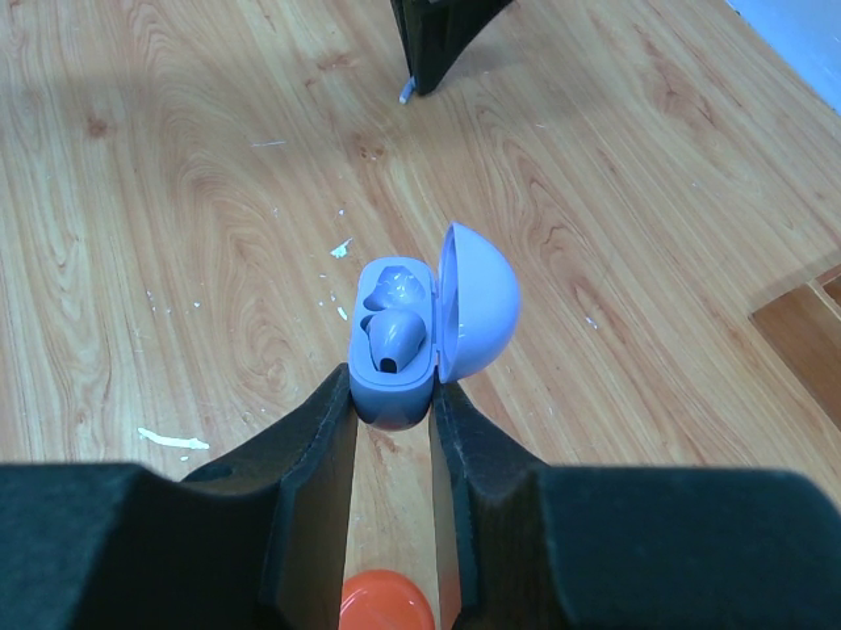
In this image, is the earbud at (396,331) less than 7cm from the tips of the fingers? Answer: Yes.
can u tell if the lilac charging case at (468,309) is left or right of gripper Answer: Right.
